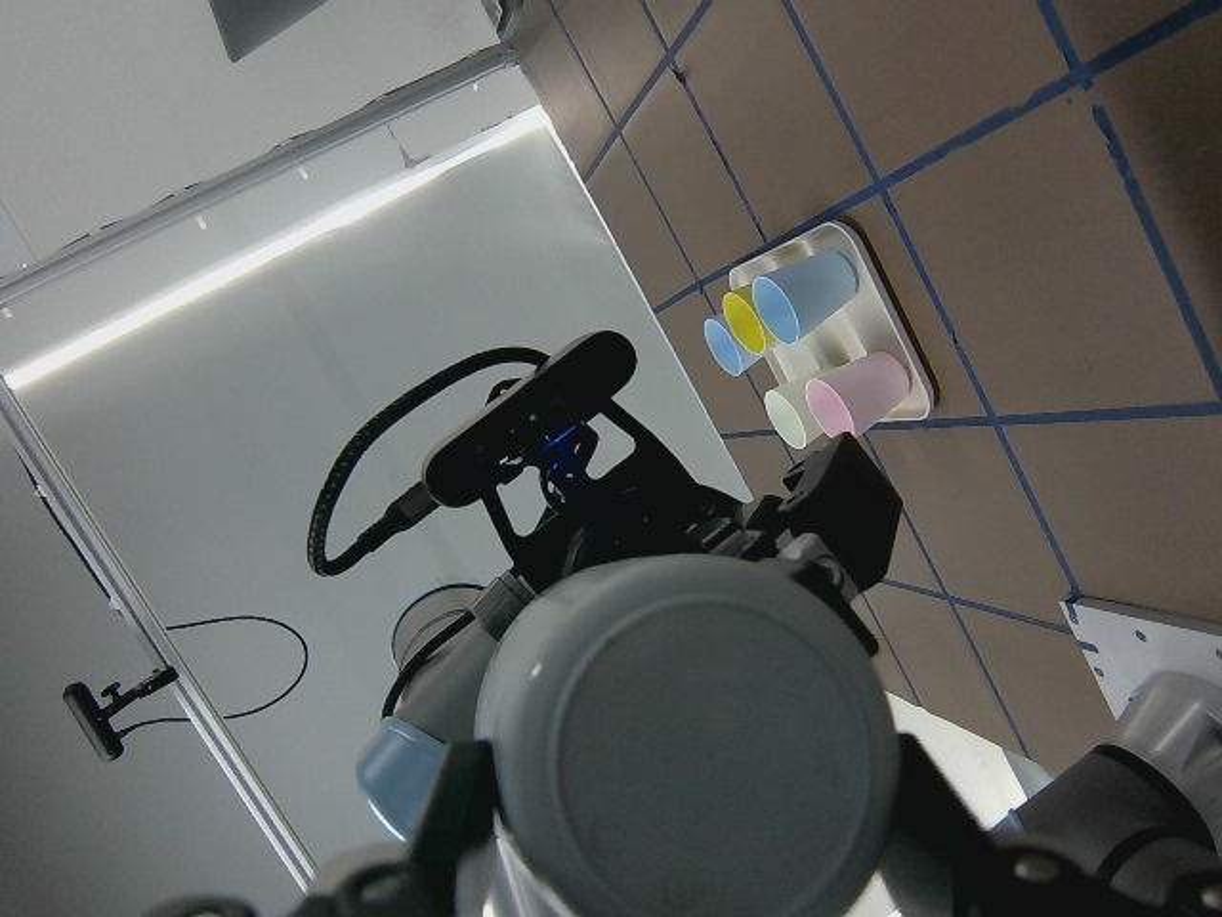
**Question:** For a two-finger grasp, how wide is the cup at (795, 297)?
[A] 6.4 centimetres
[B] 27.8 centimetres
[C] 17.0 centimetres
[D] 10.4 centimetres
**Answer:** A

